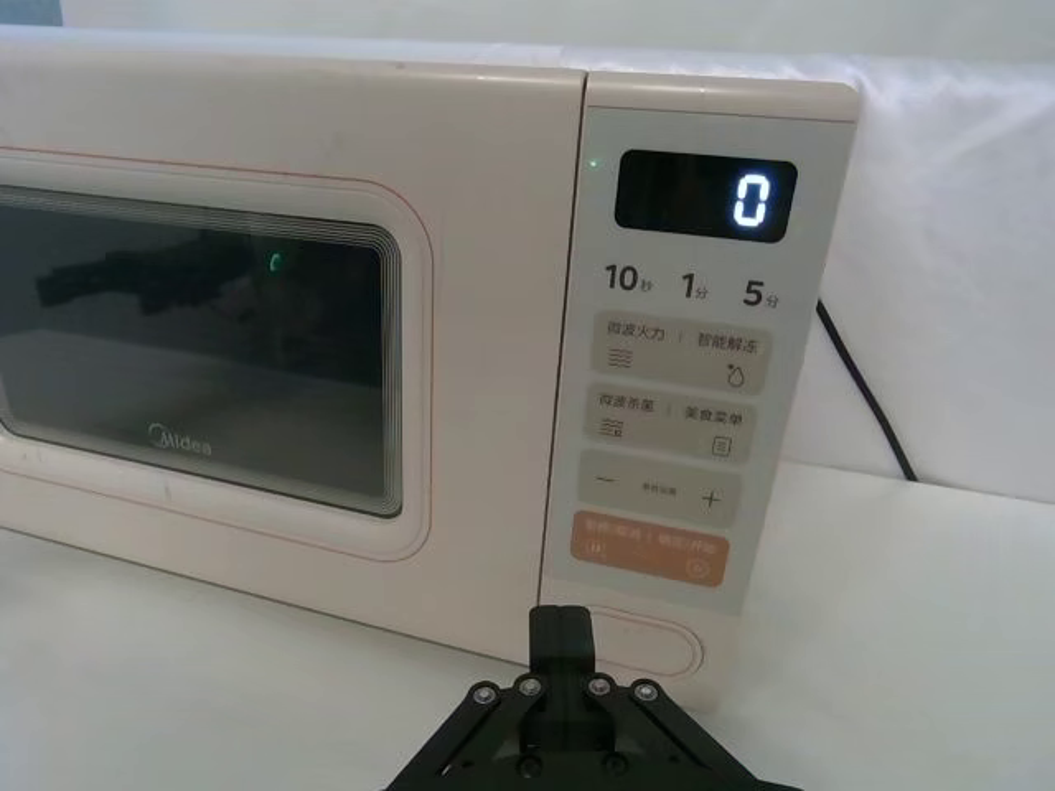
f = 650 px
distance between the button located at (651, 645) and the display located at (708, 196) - 17 cm
